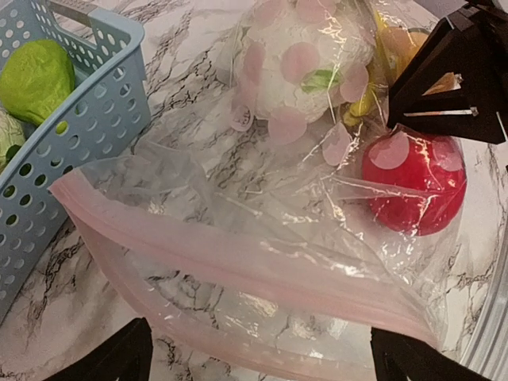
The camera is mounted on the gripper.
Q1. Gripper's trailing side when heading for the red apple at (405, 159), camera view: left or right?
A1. left

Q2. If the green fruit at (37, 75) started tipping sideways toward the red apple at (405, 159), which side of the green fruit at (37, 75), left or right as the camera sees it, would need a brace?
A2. right

